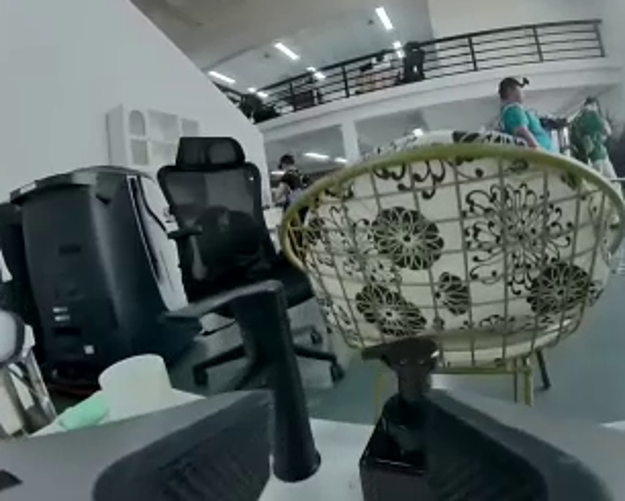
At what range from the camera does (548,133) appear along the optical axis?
209.8 centimetres

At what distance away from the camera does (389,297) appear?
0.371 metres

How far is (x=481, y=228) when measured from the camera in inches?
10.94

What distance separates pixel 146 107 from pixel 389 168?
3.178 metres

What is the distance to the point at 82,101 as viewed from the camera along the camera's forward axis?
218.0 cm

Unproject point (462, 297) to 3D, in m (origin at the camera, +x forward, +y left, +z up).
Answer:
(0.327, -0.172, -0.055)

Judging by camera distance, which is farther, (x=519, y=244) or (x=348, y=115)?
(x=348, y=115)

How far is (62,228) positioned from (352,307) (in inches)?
55.13

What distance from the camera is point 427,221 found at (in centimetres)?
29.5

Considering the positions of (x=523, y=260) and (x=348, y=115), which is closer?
(x=523, y=260)

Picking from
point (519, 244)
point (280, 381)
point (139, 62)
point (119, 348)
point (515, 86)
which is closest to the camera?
point (280, 381)

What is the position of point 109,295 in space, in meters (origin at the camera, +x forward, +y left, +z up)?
(1.234, 0.886, -0.197)

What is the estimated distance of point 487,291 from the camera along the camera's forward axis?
1.027ft

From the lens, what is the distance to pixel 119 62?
250.5 centimetres

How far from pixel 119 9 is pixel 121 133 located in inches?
58.33

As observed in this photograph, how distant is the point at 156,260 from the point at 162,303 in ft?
0.725

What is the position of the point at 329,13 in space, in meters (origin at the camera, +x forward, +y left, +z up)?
(4.850, -0.228, 4.383)

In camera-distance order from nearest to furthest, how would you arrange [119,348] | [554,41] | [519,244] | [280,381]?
1. [280,381]
2. [519,244]
3. [119,348]
4. [554,41]

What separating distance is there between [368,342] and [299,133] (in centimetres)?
607.9

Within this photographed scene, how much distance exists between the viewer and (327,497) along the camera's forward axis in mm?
219

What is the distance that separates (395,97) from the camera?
498.1cm

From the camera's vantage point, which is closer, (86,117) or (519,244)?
(519,244)

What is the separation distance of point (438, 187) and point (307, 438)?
0.843 feet
